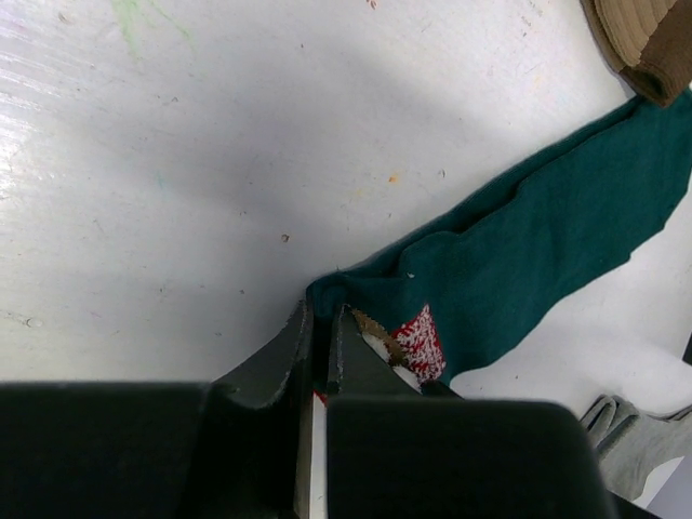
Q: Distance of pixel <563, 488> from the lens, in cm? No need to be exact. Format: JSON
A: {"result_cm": 3}
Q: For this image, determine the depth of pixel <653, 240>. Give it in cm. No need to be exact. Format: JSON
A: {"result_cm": 25}
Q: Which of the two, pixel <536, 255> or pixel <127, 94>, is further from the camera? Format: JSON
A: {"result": "pixel <536, 255>"}
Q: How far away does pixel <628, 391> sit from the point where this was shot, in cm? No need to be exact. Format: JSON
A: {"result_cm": 33}
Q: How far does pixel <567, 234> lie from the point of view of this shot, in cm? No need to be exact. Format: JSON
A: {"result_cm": 20}
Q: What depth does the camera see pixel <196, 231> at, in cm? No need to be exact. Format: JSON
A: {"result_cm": 13}
